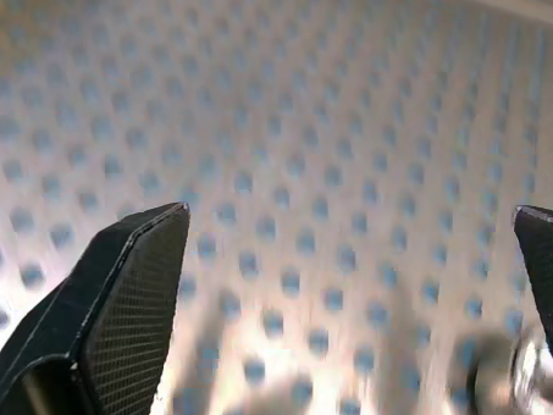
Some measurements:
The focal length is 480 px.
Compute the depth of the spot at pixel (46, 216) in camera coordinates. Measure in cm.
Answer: 16.8cm
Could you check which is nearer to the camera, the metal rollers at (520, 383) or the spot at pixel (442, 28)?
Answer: The metal rollers at (520, 383)
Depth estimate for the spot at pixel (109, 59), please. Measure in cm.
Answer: 20.8cm
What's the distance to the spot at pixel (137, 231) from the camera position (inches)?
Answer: 3.2in
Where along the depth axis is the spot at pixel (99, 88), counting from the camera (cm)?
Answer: 19.9cm
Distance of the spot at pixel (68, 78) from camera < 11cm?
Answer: No
